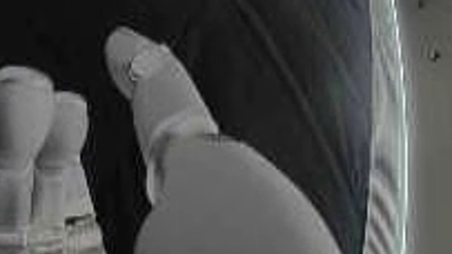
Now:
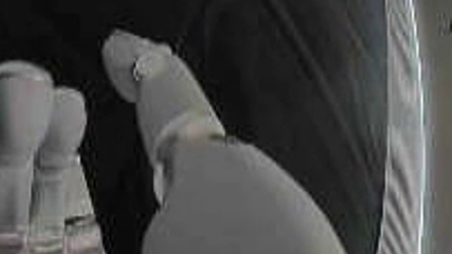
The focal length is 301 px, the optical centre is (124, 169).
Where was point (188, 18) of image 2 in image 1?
[172, 40]
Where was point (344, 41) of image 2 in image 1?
[328, 66]
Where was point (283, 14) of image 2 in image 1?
[268, 38]
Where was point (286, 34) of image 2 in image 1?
[270, 58]
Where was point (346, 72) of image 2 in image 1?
[329, 96]
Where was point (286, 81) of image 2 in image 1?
[268, 104]
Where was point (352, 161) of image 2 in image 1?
[334, 184]
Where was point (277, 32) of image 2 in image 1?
[261, 56]
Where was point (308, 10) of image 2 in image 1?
[293, 34]
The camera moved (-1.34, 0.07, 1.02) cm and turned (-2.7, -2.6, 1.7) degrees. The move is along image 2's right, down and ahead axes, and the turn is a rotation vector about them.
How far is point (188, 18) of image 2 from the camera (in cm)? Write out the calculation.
In image 1: (172, 40)
Lens distortion: too large to triangulate
Depth ~ 78.4 cm
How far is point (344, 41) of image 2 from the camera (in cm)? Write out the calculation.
In image 1: (328, 66)
Lens distortion: too large to triangulate
Depth ~ 123.6 cm
